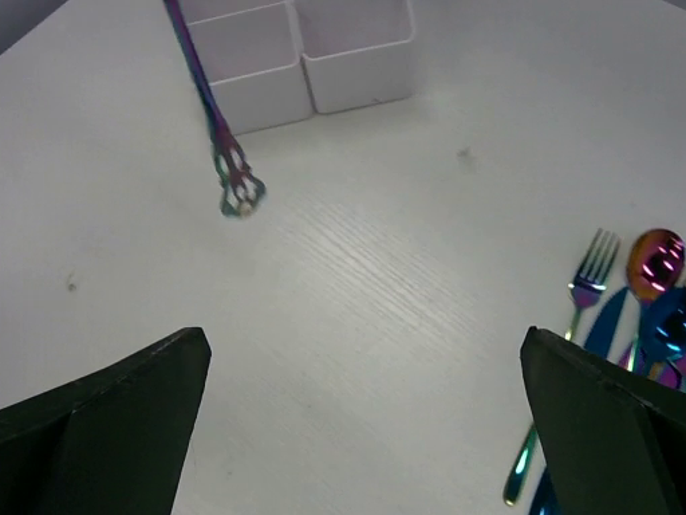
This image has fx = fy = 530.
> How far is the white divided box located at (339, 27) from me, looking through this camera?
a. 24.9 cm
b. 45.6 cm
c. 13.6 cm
b
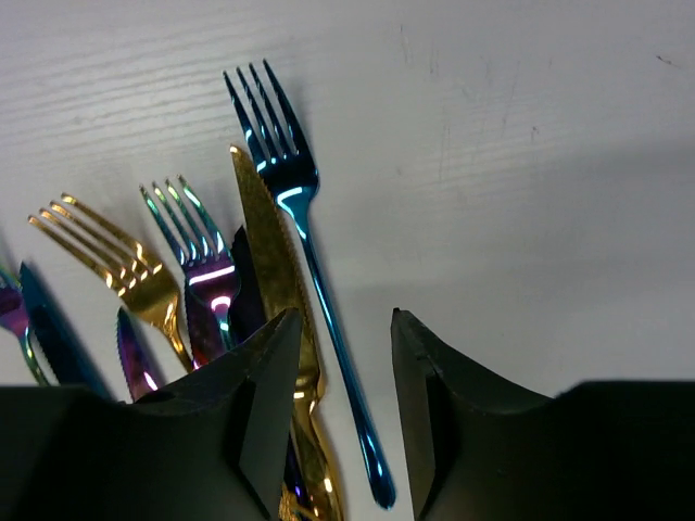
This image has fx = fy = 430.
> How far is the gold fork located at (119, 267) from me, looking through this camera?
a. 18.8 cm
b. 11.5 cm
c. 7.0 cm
a
